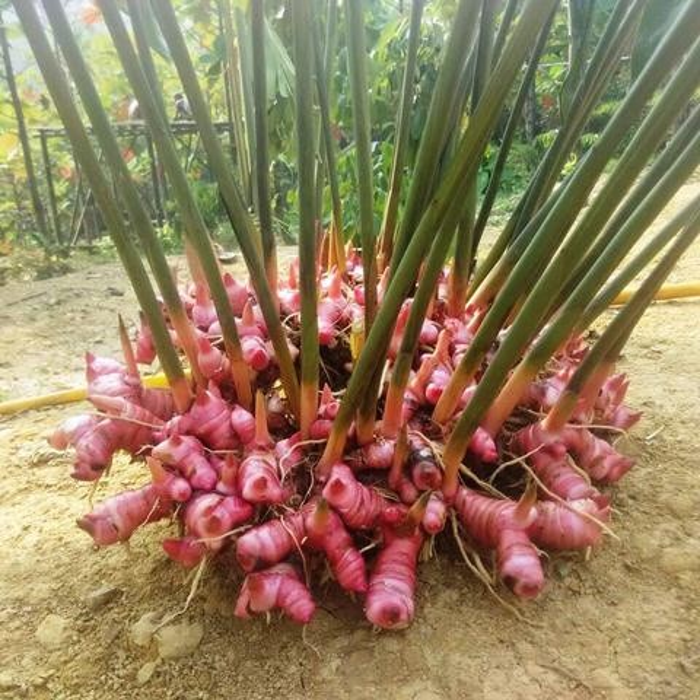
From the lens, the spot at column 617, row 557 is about 115.0 centimeters away.
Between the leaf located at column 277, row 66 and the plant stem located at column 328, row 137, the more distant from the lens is the leaf.
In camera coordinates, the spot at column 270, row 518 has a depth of 110.8 centimeters.
